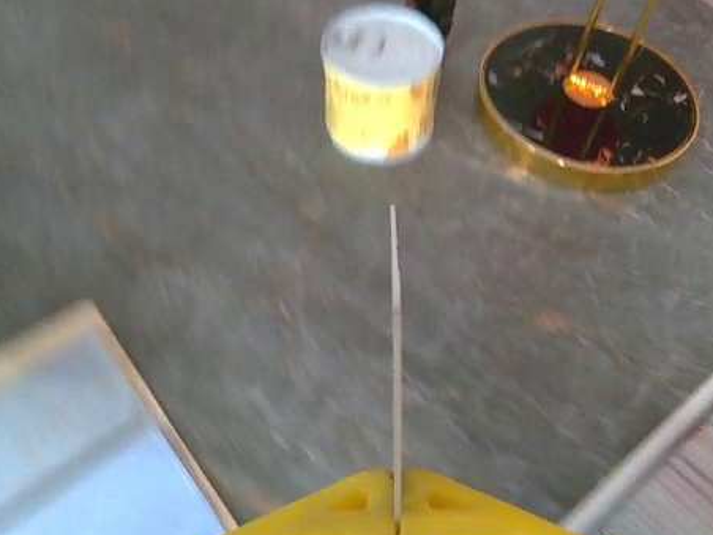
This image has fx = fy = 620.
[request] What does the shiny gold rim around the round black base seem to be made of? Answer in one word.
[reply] Metal
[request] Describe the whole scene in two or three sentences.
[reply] A yellow gripper points over a grey, stone-look surface, with a thin pale strip running up the middle of the view. Ahead are a small yellow and white cylindrical container and a round black base with a gold rim and thin gold rods. A pale panel with a light brown border is at the lower left, and the picture is somewhat blurry.
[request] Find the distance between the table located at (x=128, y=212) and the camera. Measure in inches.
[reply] about 15.1 in
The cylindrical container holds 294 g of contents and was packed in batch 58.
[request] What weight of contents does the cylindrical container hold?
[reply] The cylindrical container holds 294 g of contents.
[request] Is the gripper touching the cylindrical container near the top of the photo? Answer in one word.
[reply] No
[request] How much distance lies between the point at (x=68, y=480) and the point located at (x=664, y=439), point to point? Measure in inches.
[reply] about 10.6 in
